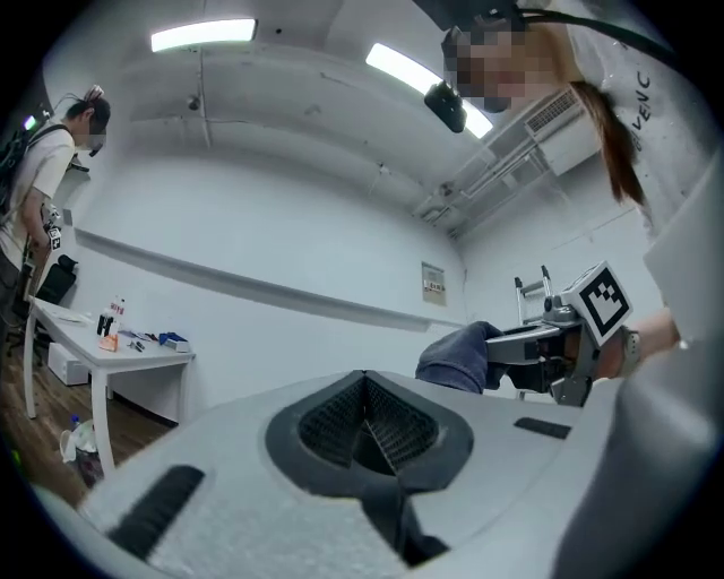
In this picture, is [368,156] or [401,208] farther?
[401,208]

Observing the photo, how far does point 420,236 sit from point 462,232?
0.87m

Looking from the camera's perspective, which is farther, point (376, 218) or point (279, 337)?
point (376, 218)

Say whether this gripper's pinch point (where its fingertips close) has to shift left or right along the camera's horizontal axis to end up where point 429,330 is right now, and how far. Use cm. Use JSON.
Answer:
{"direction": "right", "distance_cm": 84.3}

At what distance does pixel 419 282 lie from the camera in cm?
207.0

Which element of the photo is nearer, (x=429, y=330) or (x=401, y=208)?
(x=429, y=330)

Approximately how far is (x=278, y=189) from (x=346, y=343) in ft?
6.00

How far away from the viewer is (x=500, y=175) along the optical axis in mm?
1586

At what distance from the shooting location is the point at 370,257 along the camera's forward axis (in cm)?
187.6

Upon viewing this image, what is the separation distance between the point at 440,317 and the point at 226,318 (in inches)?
91.74

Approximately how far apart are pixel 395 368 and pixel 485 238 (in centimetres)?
225.5

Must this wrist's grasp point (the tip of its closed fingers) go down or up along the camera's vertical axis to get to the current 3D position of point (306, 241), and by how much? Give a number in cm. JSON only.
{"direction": "up", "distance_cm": 52.0}

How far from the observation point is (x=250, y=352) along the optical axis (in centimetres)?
125.1

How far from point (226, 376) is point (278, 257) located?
1143 mm

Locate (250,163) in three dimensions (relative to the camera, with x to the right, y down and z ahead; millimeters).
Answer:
(-1363, -1532, 1594)

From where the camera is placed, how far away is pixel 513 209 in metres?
1.79

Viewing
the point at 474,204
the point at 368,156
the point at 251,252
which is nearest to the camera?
the point at 251,252

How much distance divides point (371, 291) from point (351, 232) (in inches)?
27.74

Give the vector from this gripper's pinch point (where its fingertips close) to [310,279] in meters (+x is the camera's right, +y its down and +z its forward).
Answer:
(-0.484, -0.130, 1.433)

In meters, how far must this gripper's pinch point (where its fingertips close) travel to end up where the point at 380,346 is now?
1.73

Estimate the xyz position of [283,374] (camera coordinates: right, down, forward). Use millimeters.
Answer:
(-677, 751, 1306)

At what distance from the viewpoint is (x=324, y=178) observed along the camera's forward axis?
1946 mm

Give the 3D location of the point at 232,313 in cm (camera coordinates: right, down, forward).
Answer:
(-112.6, 22.5, 127.2)

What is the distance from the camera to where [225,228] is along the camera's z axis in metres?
1.33

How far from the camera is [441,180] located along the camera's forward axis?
6.210 feet

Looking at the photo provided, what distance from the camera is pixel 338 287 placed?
1.63 m

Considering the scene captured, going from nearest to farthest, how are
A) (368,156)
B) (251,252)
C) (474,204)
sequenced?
1. (251,252)
2. (368,156)
3. (474,204)
